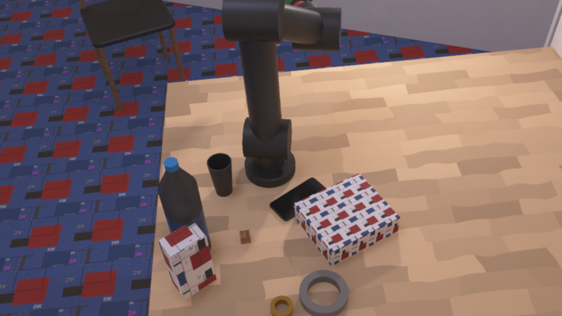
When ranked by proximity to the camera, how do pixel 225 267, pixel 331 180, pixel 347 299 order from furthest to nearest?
pixel 331 180 > pixel 225 267 > pixel 347 299

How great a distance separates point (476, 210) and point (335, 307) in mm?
479

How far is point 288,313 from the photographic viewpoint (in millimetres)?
1242

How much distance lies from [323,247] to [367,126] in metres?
0.493

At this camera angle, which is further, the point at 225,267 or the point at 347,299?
the point at 225,267

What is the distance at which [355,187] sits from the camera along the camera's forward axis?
1438 mm

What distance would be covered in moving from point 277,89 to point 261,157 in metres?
0.218

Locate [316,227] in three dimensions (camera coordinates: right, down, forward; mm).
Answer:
(86, 170, 1353)

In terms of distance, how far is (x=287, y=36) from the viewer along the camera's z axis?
1.269 meters

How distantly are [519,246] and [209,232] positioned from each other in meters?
0.772

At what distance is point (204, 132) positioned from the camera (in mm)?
1703

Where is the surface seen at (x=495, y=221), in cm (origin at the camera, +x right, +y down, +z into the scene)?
(54.6, 16.1, 141.8)

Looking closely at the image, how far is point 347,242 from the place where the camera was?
4.328 ft

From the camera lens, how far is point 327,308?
1241 mm

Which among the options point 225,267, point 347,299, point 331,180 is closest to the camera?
point 347,299

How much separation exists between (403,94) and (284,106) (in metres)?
0.386

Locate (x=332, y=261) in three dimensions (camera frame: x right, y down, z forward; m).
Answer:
(0.122, 0.249, 1.332)

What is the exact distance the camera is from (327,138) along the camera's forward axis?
1660mm

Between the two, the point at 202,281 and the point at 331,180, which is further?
the point at 331,180

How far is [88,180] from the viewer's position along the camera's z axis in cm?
277.6

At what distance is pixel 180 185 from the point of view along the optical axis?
1.200 meters

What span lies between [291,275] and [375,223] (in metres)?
0.239
